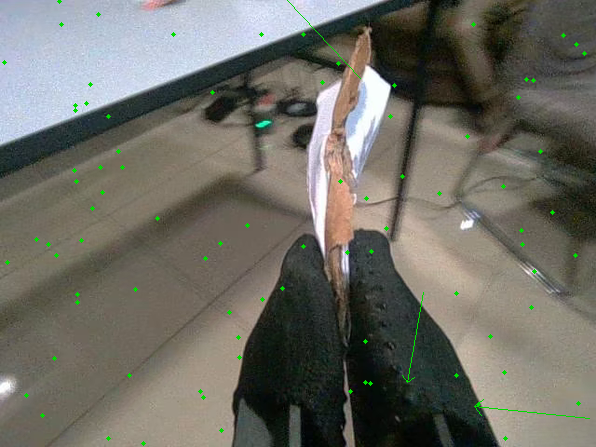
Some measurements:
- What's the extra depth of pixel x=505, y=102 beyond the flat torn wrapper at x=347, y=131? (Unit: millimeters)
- roughly 865 mm
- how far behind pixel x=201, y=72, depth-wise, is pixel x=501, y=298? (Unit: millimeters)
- roughly 673 mm
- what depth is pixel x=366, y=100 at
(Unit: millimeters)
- roughly 109 mm
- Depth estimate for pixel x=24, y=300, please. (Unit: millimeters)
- roughly 940 mm
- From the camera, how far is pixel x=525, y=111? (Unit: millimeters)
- roughly 925 mm
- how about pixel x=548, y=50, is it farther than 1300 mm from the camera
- no
